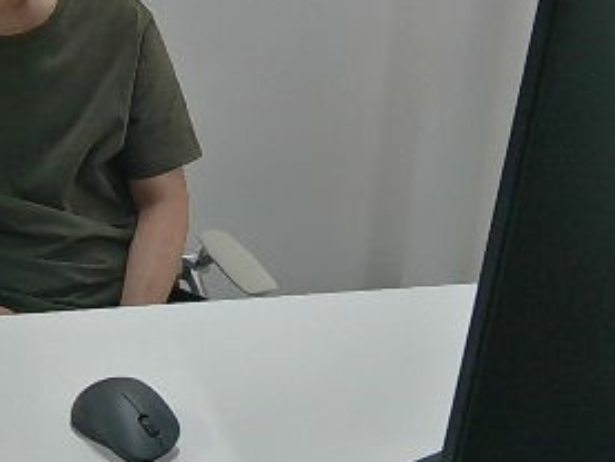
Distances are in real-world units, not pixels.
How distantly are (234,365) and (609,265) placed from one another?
0.540 m

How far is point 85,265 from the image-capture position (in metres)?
1.348

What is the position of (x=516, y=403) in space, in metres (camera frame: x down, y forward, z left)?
(0.081, 0.493, -0.097)

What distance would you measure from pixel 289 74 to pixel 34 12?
1106 mm

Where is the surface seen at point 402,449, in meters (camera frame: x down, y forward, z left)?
(0.181, 0.860, -0.078)

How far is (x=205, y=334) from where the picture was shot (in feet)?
3.355

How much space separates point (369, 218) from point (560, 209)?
2.126m

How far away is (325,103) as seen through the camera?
2.424m

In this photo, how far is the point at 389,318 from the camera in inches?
42.69

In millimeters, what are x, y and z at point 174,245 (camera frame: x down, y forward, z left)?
(20, 1407, 184)

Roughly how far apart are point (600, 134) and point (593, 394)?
144mm

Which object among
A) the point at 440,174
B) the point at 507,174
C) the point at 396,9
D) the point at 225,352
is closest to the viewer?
the point at 507,174

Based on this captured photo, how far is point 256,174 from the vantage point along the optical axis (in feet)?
8.027

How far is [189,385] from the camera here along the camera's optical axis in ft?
3.039

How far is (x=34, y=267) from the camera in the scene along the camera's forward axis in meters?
1.320

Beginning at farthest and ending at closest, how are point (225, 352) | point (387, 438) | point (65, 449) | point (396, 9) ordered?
point (396, 9) > point (225, 352) > point (387, 438) > point (65, 449)

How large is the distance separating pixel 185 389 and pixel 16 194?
0.512m

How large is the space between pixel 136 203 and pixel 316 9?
1053 mm

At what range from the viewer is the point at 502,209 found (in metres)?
0.442

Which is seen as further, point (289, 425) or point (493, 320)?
point (289, 425)

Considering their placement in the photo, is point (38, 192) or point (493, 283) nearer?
point (493, 283)

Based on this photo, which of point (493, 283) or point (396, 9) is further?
point (396, 9)

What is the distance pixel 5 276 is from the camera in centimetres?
132.0
